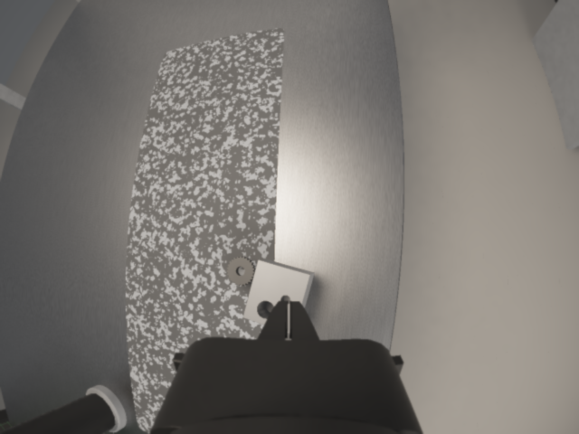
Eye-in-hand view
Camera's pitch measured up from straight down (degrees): 14
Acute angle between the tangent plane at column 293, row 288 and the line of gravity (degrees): 90
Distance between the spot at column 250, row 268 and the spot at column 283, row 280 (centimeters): 6.4
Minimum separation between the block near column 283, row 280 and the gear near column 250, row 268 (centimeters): 1.2
